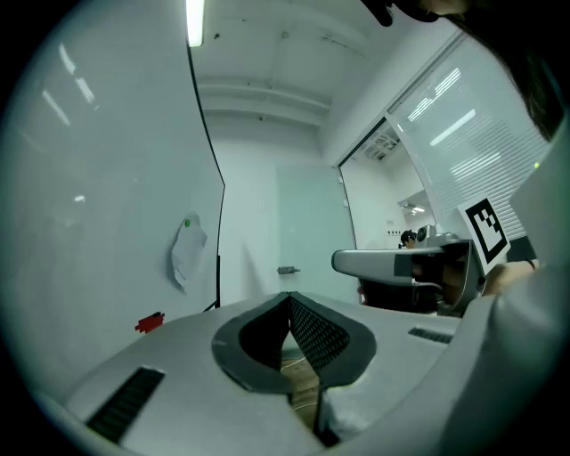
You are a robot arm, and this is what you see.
Q1. Where in the image do you see any paper, and how far from the camera (in m)?
A1. <189, 251>, 0.47 metres

Q2. Can you tell how far the spot at pixel <232, 299> is from the camera?
A2. ~1.24 metres

Q3. How far is the spot at pixel <274, 147> from the spot at pixel <313, 159>?
A3. ~0.63 metres

